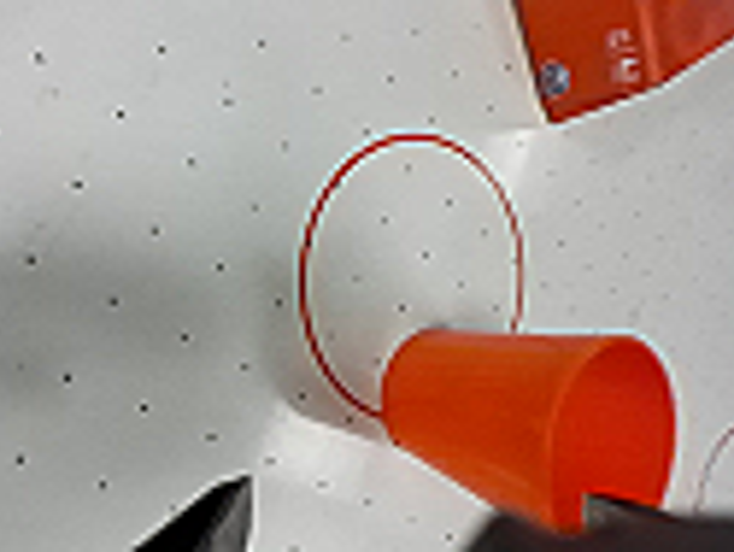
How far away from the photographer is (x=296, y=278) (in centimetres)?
19.9

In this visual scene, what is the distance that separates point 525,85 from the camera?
0.877 ft

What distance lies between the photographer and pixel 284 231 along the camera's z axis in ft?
0.641

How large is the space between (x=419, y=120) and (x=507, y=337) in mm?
100

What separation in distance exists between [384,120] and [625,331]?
20.0cm

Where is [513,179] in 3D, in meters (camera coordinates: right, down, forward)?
(0.071, -0.047, 0.265)

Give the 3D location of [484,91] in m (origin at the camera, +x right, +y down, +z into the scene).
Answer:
(0.054, -0.086, 0.251)

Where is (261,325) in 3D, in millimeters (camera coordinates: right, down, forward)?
(-39, 18, 191)

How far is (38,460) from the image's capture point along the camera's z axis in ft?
0.497

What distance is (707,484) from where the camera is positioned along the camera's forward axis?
383 millimetres

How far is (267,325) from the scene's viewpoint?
0.632ft

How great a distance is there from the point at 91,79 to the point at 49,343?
0.265ft

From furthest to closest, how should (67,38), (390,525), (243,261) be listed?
1. (390,525)
2. (243,261)
3. (67,38)

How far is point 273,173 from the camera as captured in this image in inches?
7.56

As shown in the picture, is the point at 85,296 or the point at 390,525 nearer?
the point at 85,296

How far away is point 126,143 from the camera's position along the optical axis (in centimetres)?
16.3

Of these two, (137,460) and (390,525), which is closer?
(137,460)

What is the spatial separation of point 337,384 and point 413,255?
0.064m

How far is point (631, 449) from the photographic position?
197 mm

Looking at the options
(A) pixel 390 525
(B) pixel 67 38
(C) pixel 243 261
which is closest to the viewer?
(B) pixel 67 38

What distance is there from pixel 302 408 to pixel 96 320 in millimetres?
81
